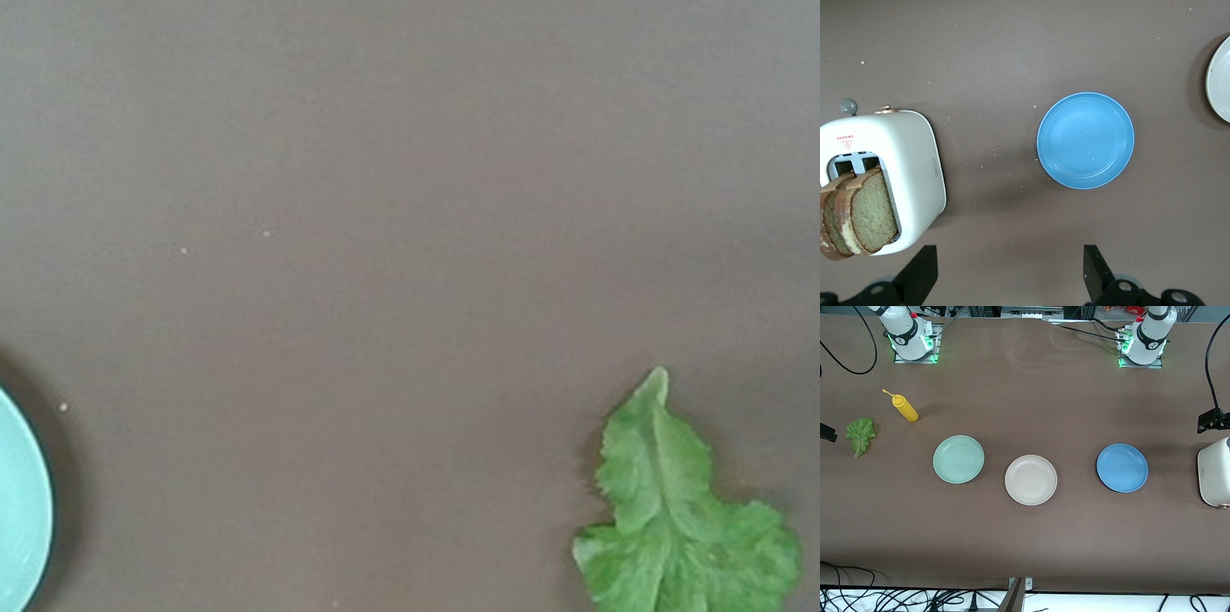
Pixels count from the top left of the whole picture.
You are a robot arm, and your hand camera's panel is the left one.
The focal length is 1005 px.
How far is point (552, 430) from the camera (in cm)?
54.2
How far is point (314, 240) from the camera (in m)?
0.52
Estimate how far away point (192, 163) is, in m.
0.50
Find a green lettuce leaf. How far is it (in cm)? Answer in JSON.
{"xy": [684, 540], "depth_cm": 54.6}
